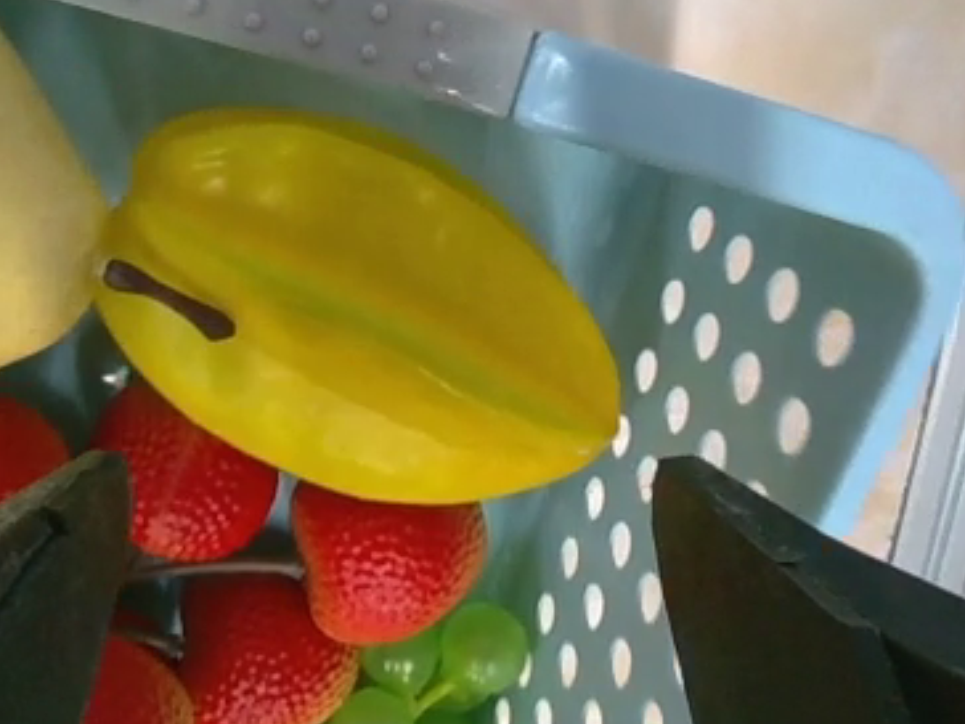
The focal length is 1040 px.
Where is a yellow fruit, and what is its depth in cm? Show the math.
Location: (332, 303)
Endpoints: (124, 196), (608, 438)
Apparent span = sqrt((608 - 124)**2 + (438 - 196)**2) = 541 px
Actual span ~ 8.9 cm
Distance from the camera = focal length * actual span / apparent span = 1040 * 8.9 / 541 = 17.1 cm
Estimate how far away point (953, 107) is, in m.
0.215
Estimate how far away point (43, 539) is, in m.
0.112
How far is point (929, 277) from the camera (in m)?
0.131
